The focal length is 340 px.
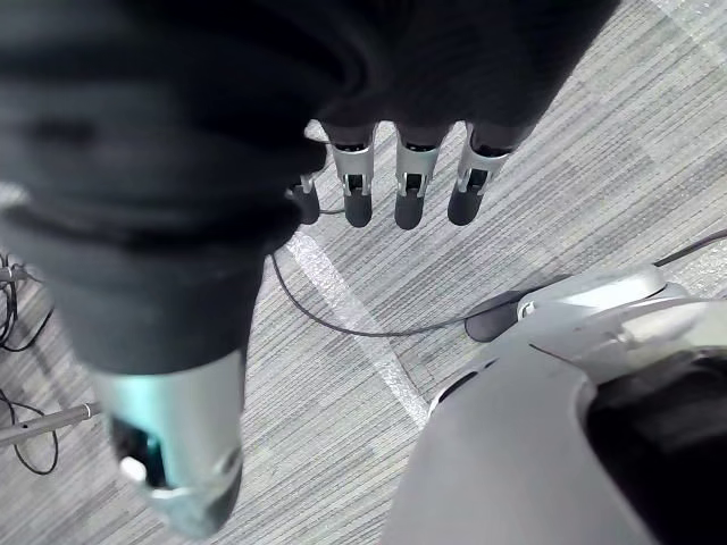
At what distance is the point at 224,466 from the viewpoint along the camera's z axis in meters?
0.074

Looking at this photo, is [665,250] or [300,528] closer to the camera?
[665,250]

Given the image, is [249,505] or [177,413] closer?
[177,413]

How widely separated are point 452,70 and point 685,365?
101mm

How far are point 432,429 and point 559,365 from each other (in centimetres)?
5.9

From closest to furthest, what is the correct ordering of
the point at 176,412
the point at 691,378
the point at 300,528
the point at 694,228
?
the point at 176,412 → the point at 691,378 → the point at 694,228 → the point at 300,528

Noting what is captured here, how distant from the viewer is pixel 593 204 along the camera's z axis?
20.45 inches

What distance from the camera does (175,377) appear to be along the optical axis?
6.2 centimetres

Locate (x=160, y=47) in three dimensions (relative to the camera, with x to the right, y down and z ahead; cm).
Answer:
(-2.2, -2.7, 3.8)

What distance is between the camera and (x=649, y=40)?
0.490 metres

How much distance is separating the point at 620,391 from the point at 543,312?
15.3 centimetres

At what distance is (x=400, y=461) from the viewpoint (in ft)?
2.070

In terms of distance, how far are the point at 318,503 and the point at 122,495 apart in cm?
49.5

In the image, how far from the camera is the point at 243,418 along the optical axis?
719 mm

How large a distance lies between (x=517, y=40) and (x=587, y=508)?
0.312ft

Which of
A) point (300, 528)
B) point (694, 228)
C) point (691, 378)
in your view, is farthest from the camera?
point (300, 528)

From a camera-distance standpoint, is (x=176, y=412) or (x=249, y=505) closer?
(x=176, y=412)

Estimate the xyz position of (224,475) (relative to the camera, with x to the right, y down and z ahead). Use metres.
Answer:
(-0.028, 0.041, 0.075)

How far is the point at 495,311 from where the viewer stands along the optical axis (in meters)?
0.561

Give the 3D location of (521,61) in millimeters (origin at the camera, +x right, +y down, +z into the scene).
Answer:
(33, -44, 68)

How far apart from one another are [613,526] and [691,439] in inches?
1.21

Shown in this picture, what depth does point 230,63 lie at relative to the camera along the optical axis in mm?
43

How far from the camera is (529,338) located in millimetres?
187
